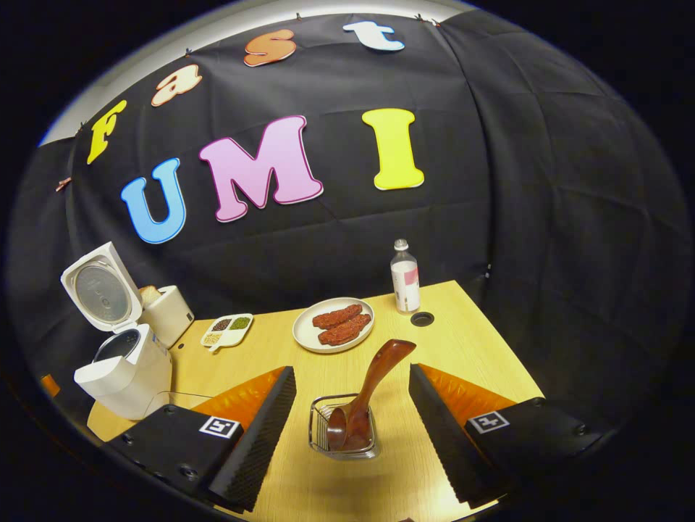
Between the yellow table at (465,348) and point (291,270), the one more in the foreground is the yellow table at (465,348).
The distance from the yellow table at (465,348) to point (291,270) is 57.0 centimetres.
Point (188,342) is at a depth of 56.0 centimetres.
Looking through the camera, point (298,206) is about 67.3 centimetres away.
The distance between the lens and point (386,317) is 53.8 centimetres.
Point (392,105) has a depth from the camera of 58.0 centimetres.
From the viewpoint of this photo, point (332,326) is 53.2 centimetres away.
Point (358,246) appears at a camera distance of 73.7 centimetres.
